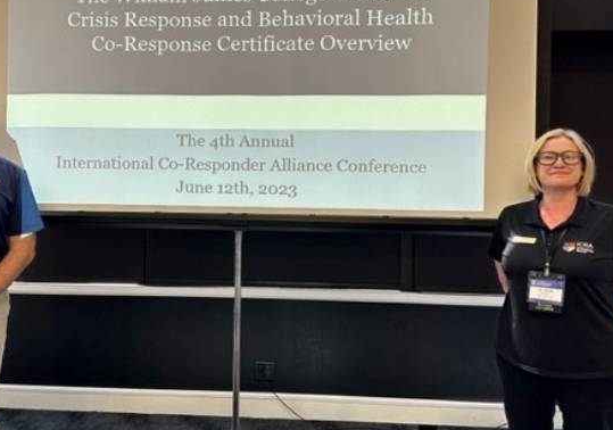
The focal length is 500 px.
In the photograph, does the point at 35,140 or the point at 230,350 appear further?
the point at 230,350

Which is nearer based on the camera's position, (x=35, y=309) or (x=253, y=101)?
(x=253, y=101)

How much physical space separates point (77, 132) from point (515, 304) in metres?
1.78

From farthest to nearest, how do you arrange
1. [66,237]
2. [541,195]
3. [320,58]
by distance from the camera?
1. [66,237]
2. [320,58]
3. [541,195]

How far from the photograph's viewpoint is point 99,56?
80.1 inches

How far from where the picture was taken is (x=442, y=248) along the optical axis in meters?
2.95

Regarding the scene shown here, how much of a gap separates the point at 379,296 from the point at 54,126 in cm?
187

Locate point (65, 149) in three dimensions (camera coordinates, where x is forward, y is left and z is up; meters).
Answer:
(2.05, 1.02, 0.28)

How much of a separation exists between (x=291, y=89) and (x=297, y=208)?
19.3 inches

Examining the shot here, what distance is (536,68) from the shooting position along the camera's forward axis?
2042 millimetres

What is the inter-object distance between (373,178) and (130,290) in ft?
5.26

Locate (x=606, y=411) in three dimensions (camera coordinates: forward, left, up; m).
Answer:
(1.58, -0.88, -0.57)

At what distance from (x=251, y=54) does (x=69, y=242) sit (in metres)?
1.67

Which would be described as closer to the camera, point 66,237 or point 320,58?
point 320,58

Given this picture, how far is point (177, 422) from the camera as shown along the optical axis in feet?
9.19

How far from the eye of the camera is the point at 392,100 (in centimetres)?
203

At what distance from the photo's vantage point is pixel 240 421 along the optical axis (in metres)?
2.86

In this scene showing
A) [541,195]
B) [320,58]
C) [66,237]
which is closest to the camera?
[541,195]

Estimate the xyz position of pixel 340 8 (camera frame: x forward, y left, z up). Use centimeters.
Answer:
(201, -14, 84)

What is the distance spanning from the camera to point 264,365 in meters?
2.90

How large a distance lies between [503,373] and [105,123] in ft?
5.77

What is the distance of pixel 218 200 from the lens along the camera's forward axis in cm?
206

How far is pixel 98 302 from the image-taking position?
2.90 meters
